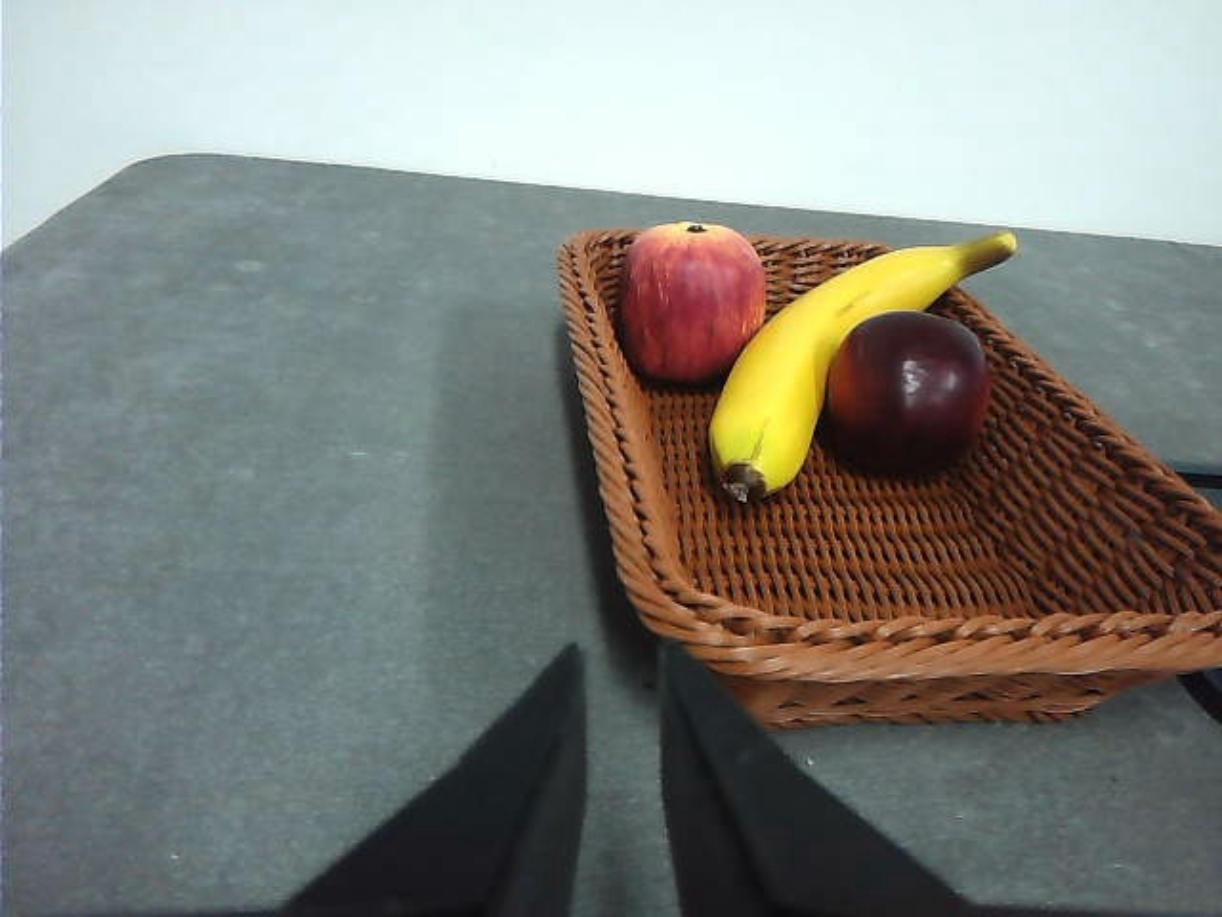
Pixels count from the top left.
Quick check: width of the red apple at (694, 276)?
a) 46 mm
b) 33 mm
c) 23 mm
d) 65 mm
-> d)
